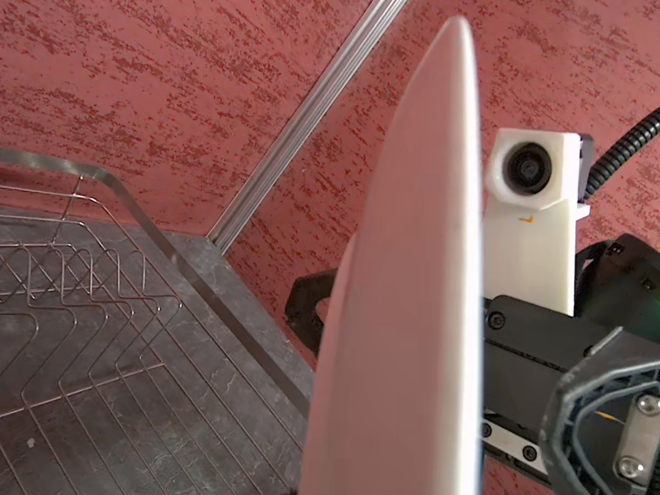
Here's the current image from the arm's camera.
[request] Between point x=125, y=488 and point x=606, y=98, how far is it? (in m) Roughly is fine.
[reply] about 0.74 meters
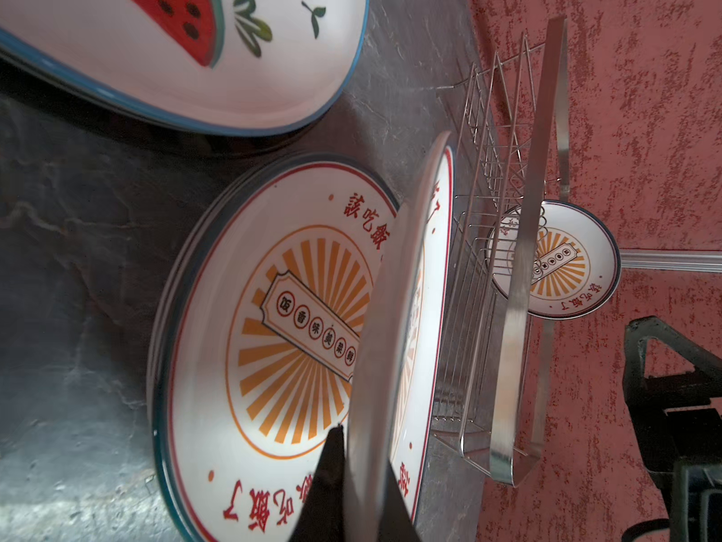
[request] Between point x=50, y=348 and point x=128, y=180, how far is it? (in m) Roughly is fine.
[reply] about 0.06 meters
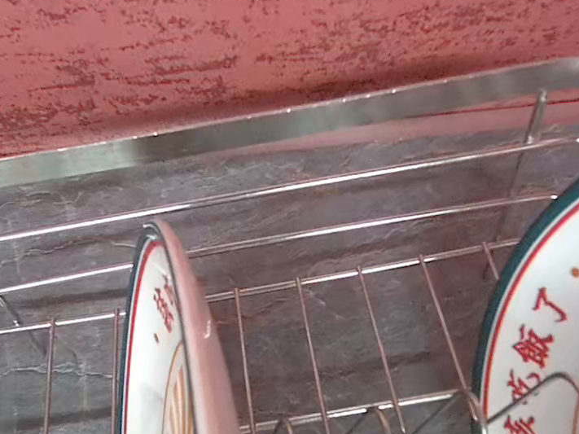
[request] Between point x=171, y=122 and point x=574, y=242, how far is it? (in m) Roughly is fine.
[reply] about 0.25 meters
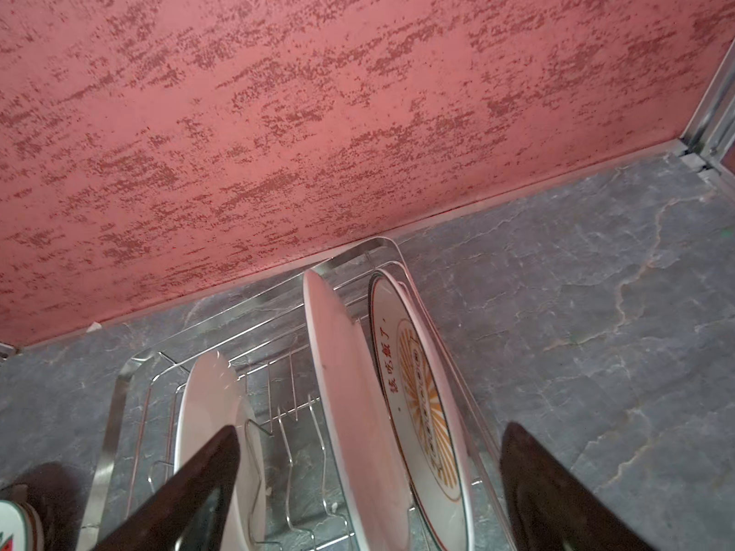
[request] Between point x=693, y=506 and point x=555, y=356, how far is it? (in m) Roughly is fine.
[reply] about 0.12 meters
